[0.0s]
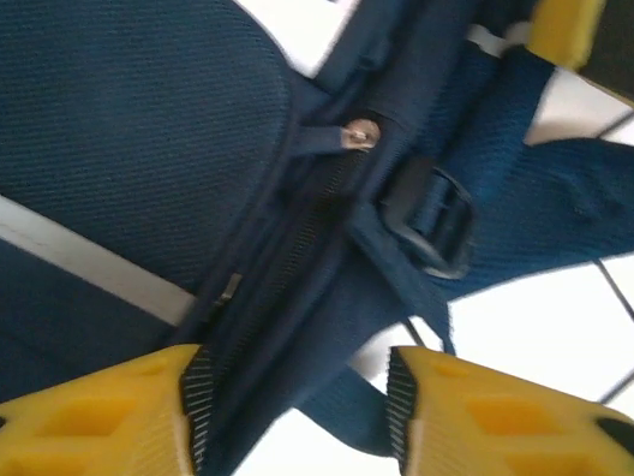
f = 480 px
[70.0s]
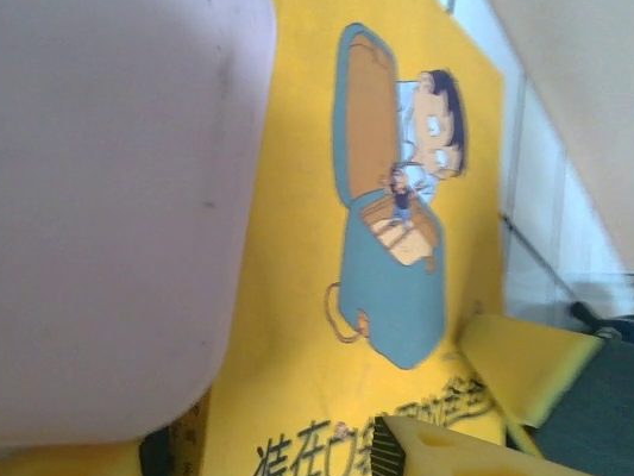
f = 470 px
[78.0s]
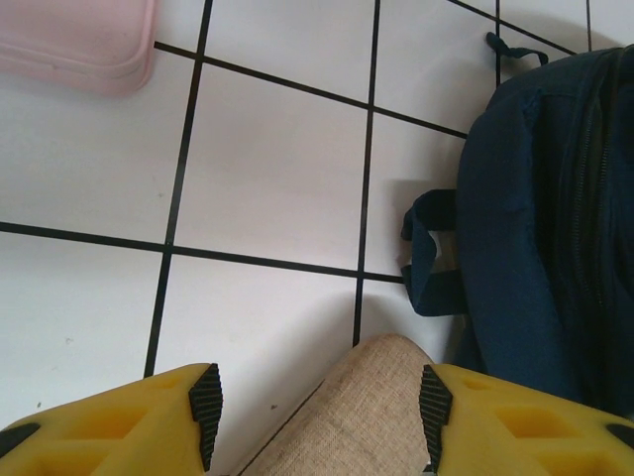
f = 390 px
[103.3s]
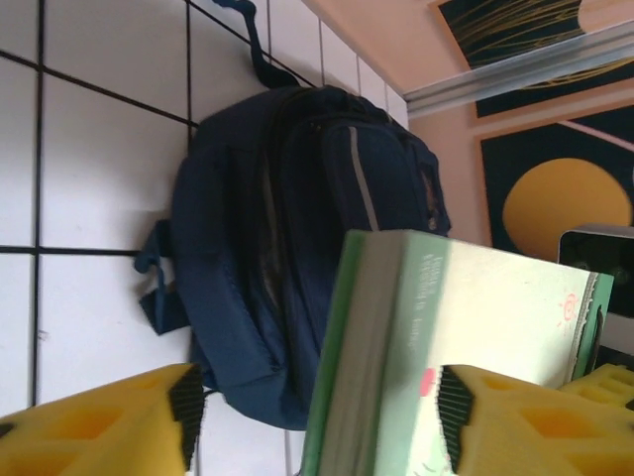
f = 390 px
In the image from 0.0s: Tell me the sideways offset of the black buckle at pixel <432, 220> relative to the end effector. right 0.047 m
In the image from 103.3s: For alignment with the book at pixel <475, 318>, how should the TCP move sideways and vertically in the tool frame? right 0.046 m, up 0.001 m
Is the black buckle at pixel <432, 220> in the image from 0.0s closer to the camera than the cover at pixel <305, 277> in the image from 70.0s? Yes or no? no
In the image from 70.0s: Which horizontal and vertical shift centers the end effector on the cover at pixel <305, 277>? right 0.008 m, up 0.019 m
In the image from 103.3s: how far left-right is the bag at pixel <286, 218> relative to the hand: left 0.021 m
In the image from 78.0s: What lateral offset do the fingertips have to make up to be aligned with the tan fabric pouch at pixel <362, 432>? right 0.018 m
